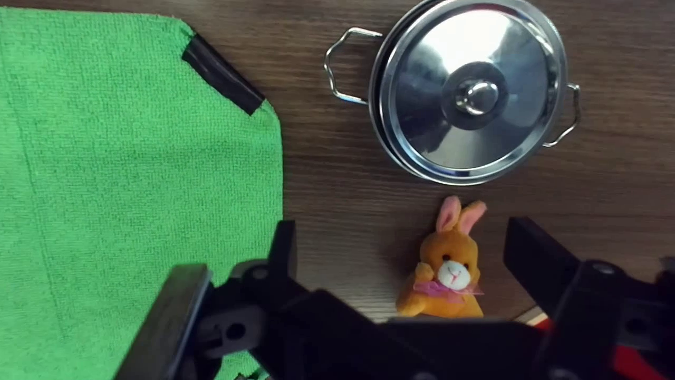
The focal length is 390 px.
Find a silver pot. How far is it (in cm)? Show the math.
Pixel: (467, 87)
Edge pixels: (372, 121), (564, 51)
Size in the image = √((564 − 372)² + (121 − 51)²) = 204 px
True size ≈ 10.2 cm
Depth = focal length × true size / size in the image = 390 × 10.2 / 204 = 19.5 cm
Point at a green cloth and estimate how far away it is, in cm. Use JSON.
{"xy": [141, 173], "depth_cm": 24.0}
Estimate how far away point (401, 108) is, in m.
0.201
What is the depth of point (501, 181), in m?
0.250
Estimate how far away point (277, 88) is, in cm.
22.8
